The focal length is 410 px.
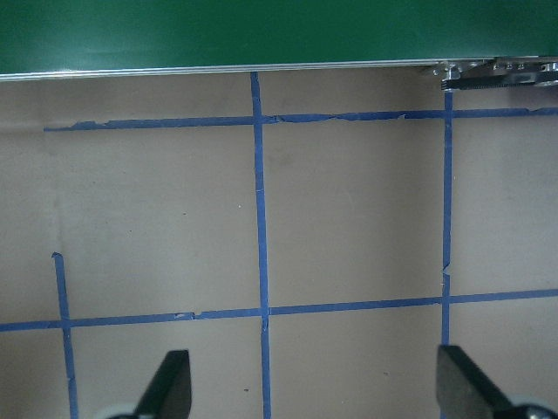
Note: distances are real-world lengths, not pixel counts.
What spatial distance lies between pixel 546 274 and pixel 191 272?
467 mm

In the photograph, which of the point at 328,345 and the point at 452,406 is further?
the point at 328,345

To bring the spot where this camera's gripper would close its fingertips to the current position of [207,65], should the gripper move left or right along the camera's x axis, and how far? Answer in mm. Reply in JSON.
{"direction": "left", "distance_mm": 85}

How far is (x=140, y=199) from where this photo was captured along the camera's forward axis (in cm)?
49.0

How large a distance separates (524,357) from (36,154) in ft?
2.226

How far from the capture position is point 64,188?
0.481 meters

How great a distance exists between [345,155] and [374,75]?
0.102 metres

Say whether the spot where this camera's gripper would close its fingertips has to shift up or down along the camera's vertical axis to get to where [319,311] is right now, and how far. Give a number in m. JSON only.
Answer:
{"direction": "down", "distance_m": 0.073}

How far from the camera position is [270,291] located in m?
0.515

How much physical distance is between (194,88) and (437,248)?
36.2 centimetres

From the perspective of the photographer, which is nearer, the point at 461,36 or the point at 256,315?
the point at 461,36

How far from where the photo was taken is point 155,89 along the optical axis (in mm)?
476

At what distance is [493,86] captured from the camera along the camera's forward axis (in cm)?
45.1

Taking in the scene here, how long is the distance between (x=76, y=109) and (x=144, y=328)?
276 millimetres

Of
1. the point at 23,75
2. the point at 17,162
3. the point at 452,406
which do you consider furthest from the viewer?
the point at 17,162

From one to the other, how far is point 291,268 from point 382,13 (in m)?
0.306

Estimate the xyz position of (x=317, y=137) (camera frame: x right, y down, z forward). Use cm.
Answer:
(4.5, -8.8, 49.7)

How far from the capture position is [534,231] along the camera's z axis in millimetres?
531

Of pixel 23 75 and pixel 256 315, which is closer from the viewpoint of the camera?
pixel 23 75

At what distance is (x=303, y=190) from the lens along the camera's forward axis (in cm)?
50.3

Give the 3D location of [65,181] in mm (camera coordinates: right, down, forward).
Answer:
(-255, -34, 480)

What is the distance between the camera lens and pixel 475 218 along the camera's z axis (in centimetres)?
52.3

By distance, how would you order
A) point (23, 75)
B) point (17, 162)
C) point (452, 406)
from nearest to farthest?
point (452, 406)
point (23, 75)
point (17, 162)

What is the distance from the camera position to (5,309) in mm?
492

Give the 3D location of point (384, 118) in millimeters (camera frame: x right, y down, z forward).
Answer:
(127, -112, 499)

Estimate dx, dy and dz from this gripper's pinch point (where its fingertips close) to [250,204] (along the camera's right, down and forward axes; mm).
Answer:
(-49, -64, 340)

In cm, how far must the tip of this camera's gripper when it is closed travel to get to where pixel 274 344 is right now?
38.1
